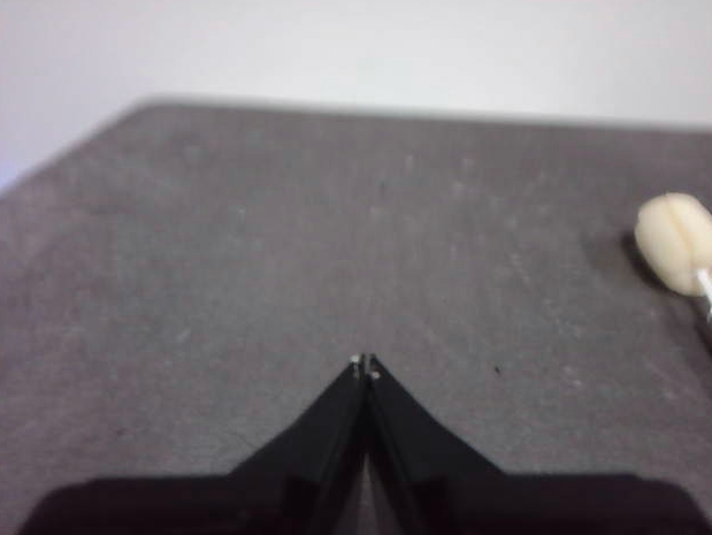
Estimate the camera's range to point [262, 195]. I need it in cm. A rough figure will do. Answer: 49
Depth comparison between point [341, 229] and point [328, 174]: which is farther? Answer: point [328, 174]
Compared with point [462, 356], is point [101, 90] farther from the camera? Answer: Yep.
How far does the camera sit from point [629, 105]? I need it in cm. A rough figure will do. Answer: 71
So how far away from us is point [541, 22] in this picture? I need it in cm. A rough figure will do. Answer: 67
